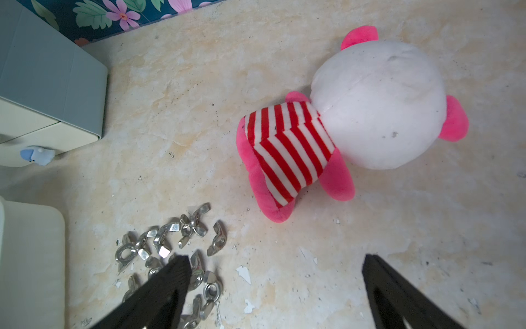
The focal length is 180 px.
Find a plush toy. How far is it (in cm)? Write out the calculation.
Position in the image: (379, 110)
Edges: (248, 171), (436, 68)
Span in the image = √((436 - 248)² + (171 - 68)²) = 214 px
True span ≈ 16.6 cm
Depth = focal length · true span / span in the image = 180 · 16.6 / 214 = 14.0 cm
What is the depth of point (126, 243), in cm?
22.9
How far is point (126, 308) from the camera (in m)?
0.068
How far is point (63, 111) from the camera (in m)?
0.240
